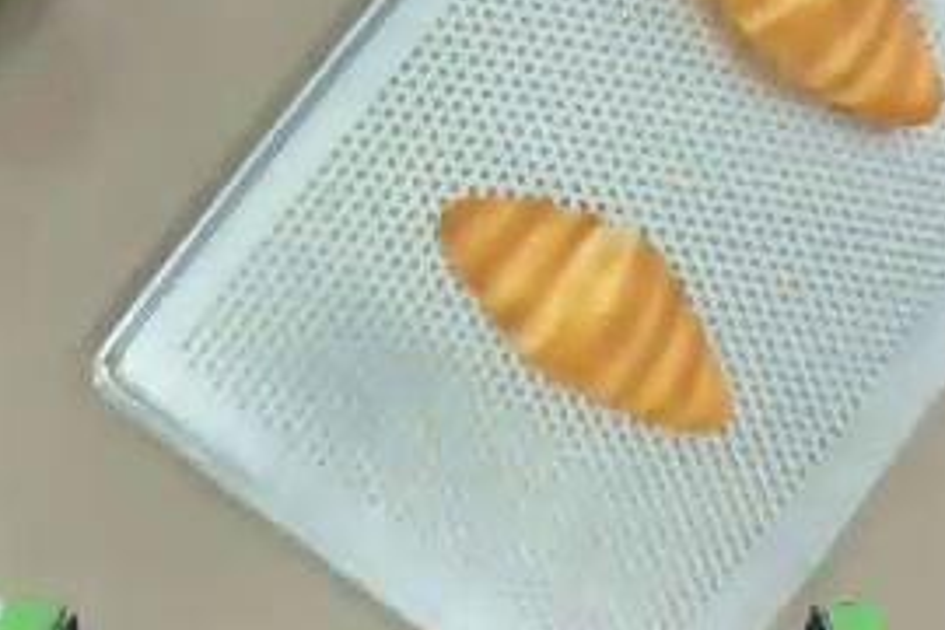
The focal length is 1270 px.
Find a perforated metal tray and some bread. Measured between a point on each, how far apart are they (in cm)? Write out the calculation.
Perforated metal tray: pixel (593, 558), depth: about 54.6 cm
Bread: pixel (575, 292), depth: about 49.9 cm
Gap across the image: about 11.9 cm
Depth gap = 54.6 - 49.9 = 4.7 cm
Total distance = sqrt(gap across the image^2 + depth gap^2) = sqrt(11.9^2 + 4.7^2) = 12.8 cm
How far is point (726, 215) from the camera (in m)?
0.55
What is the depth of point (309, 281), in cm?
53.7
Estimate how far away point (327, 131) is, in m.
0.54
